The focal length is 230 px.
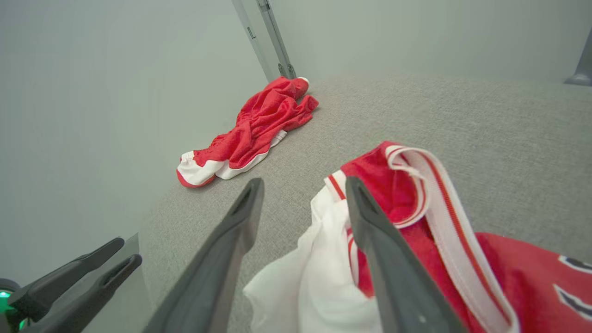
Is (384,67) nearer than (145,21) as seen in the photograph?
No

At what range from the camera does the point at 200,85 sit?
2.427ft

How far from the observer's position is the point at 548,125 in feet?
0.628

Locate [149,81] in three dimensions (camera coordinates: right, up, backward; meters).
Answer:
(-0.431, 0.247, -0.659)

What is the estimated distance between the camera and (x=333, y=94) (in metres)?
0.398

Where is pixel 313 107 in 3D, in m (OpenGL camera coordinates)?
(0.029, 0.092, -0.362)

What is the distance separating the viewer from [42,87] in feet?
1.744

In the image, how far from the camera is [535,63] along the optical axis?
449 millimetres

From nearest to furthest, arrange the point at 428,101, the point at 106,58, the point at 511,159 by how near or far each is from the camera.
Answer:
the point at 511,159 < the point at 428,101 < the point at 106,58

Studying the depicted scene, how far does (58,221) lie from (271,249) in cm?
79.1

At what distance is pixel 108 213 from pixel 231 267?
0.874m

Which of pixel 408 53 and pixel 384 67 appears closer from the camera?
pixel 408 53

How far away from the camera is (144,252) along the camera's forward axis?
0.306 m

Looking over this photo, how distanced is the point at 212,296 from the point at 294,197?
18.4 centimetres

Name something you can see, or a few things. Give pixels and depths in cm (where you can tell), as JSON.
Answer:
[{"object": "grey cushion", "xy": [463, 129], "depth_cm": 22.3}, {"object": "red garment", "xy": [403, 194]}]

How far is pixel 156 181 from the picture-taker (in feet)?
2.500

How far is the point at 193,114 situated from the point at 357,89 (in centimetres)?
58.7

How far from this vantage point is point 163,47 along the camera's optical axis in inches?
25.60
